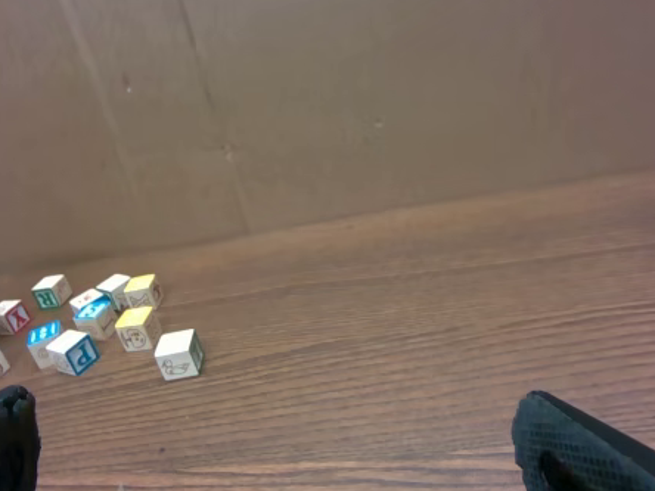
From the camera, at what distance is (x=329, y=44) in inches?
21.54

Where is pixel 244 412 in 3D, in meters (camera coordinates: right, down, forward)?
(-0.063, 0.126, 0.358)

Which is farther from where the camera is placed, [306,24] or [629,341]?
[306,24]

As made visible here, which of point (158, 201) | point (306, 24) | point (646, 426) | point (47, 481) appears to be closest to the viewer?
point (646, 426)

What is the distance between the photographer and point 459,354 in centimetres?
37.2

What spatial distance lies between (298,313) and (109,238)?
371 millimetres

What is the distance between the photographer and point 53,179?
64.0 centimetres

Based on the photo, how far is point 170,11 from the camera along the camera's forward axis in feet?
1.751

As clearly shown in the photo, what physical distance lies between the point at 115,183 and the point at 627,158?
2.133ft

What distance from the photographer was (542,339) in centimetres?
37.1

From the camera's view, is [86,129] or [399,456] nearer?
[399,456]

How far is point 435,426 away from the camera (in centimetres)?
31.7

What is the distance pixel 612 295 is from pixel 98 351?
1.507 feet

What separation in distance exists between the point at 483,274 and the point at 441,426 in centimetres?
18.5

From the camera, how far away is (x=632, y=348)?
0.347 m

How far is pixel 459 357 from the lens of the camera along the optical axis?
37.0cm

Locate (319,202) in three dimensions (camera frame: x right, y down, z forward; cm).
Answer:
(-1.2, -5.7, 63.5)

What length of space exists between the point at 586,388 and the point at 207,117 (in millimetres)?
486

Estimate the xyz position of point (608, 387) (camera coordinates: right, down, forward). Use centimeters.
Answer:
(17.9, 9.1, 32.2)

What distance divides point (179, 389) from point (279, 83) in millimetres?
367

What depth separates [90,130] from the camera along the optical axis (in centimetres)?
60.3

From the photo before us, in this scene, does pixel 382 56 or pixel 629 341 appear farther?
pixel 382 56

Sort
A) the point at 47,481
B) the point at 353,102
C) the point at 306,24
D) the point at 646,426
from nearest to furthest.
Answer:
the point at 646,426, the point at 47,481, the point at 306,24, the point at 353,102
